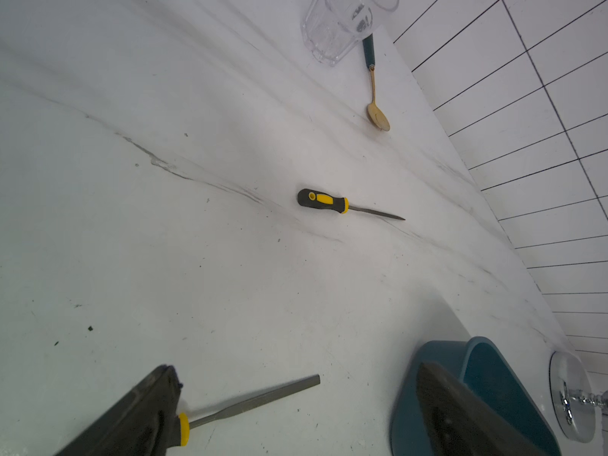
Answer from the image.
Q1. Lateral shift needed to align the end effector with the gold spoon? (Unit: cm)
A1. 12.3 centimetres to the right

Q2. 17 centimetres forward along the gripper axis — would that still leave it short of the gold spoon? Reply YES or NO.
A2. YES

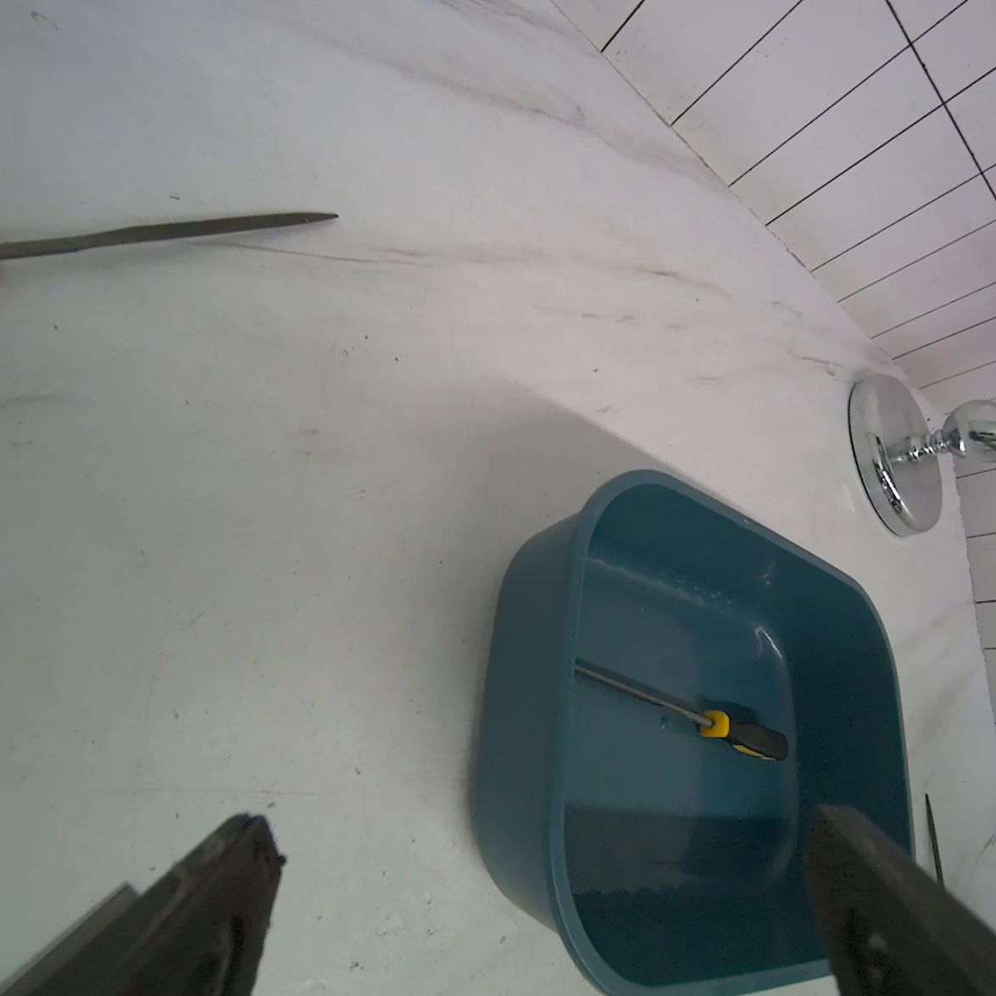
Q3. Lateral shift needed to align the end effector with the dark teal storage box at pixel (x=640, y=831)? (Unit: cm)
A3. 5.6 centimetres to the right

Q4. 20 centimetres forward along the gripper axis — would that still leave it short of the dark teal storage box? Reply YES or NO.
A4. NO

